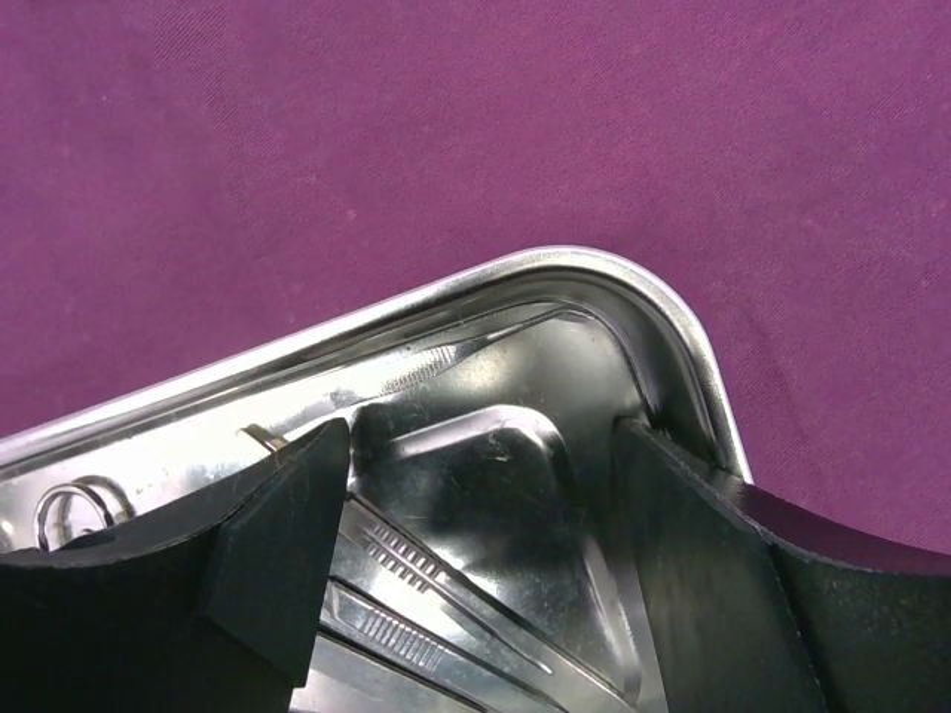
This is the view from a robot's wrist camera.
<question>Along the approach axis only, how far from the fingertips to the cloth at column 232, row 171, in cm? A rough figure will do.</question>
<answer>6 centimetres</answer>
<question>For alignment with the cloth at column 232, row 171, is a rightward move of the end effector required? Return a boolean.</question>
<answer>false</answer>
